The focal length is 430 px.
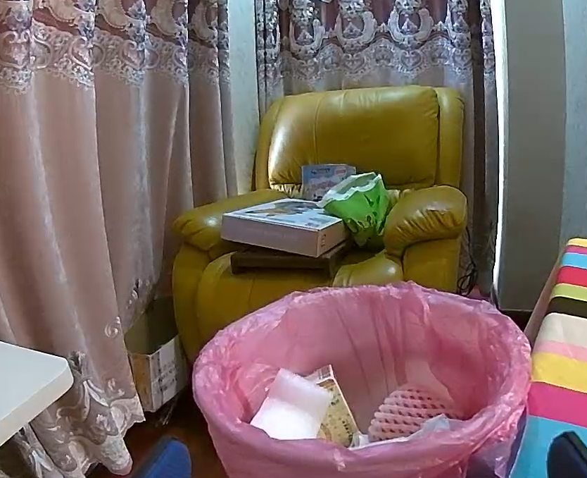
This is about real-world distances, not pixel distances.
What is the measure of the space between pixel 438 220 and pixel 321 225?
30.6cm

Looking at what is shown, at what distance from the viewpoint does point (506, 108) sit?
1.53 m

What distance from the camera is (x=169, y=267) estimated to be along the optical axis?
1.48 meters

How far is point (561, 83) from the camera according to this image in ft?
4.50

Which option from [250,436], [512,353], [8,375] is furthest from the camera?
[8,375]

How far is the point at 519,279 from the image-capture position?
5.449ft

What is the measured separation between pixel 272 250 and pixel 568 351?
0.92m

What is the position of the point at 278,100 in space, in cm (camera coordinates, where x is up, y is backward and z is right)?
(64.7, -195.2, -8.7)

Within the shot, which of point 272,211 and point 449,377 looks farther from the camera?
point 272,211

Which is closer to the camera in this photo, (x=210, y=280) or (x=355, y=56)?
(x=210, y=280)

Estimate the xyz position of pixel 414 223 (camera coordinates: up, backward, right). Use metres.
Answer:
(0.046, -1.097, 0.312)

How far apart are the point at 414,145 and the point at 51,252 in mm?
1273

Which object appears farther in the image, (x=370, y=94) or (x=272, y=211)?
(x=370, y=94)

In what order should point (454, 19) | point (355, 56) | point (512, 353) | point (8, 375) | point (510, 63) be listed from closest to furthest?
1. point (512, 353)
2. point (8, 375)
3. point (510, 63)
4. point (454, 19)
5. point (355, 56)

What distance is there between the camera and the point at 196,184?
5.464 ft

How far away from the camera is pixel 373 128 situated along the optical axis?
5.332 feet

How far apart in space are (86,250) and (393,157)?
112.0 cm

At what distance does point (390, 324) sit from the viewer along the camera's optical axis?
1.298 ft

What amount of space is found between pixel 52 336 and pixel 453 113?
158.0 centimetres

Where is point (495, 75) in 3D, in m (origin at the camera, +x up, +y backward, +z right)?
(0.730, -1.606, 0.810)

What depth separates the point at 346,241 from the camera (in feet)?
4.15

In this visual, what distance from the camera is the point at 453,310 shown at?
350 millimetres

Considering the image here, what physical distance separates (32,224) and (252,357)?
0.79 m
